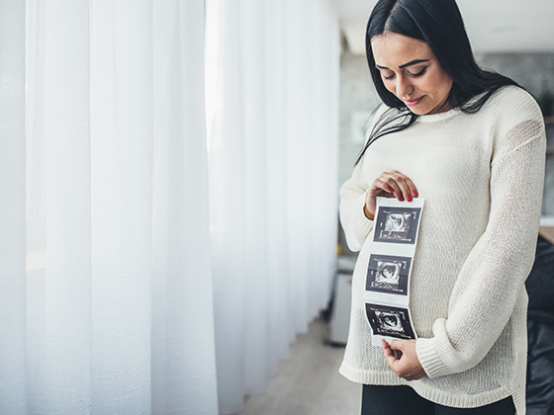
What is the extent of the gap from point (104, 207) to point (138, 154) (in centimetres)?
15

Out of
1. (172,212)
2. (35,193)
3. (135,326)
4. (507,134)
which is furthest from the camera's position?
(172,212)

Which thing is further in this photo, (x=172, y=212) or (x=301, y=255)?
(x=301, y=255)

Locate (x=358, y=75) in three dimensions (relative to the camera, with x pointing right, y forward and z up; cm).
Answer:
(92, 493, 149)

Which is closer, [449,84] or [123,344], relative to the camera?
[449,84]

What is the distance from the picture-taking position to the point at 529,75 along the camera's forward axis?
516cm

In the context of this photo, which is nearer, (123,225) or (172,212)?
(123,225)

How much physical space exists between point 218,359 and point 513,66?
5.17 m

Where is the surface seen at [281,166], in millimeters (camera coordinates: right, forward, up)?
(23, 2259, 212)

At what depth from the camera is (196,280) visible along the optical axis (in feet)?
4.28

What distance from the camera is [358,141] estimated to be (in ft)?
16.0

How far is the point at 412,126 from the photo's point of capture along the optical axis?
88 centimetres

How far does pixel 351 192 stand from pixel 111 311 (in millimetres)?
601

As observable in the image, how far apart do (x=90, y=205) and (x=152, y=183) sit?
10.5 inches

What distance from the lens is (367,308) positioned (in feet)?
2.69

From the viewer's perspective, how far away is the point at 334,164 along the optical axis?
12.5 feet

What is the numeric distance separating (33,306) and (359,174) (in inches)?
28.8

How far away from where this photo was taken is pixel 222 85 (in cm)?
166

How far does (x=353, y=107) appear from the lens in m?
4.91

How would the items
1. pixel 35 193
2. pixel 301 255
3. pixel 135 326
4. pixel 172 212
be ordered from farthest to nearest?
1. pixel 301 255
2. pixel 172 212
3. pixel 135 326
4. pixel 35 193

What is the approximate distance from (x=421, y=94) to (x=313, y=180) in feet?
7.24

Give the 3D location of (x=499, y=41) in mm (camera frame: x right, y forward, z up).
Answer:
(2442, 4772, 1833)

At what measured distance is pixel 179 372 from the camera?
1279 mm
